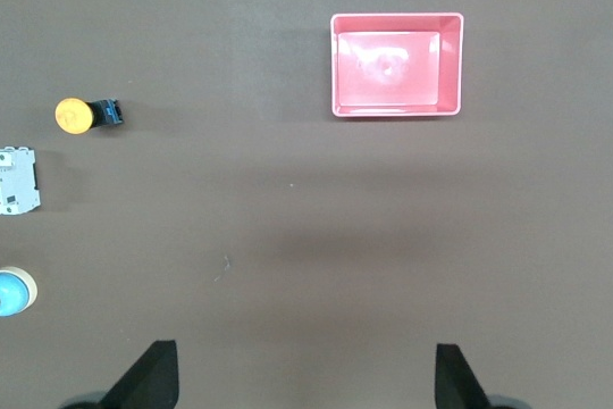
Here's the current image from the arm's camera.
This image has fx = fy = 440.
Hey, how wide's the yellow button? Roughly 40 mm
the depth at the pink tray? Roughly 546 mm
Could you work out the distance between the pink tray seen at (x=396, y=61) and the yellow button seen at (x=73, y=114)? Roughly 376 mm
